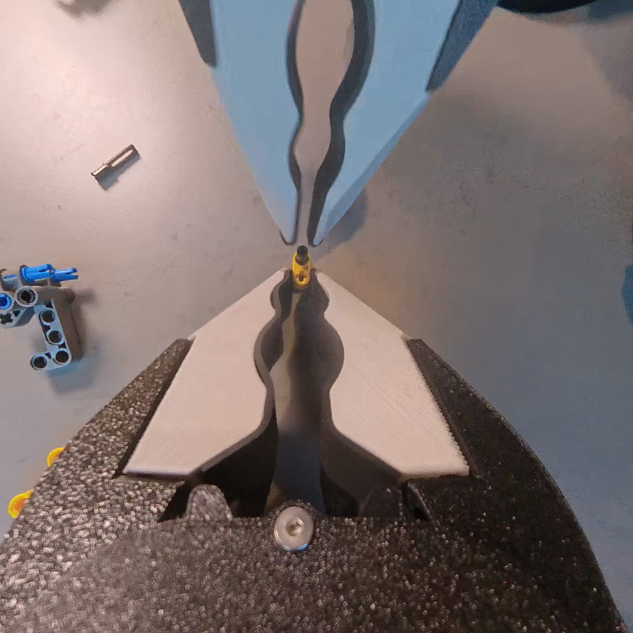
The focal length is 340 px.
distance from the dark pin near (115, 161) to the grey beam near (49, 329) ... 8 cm
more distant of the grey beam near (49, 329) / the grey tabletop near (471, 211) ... the grey tabletop
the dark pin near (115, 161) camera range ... 15 cm
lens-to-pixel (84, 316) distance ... 14 cm
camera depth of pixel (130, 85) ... 17 cm
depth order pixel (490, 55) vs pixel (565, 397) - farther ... pixel (490, 55)
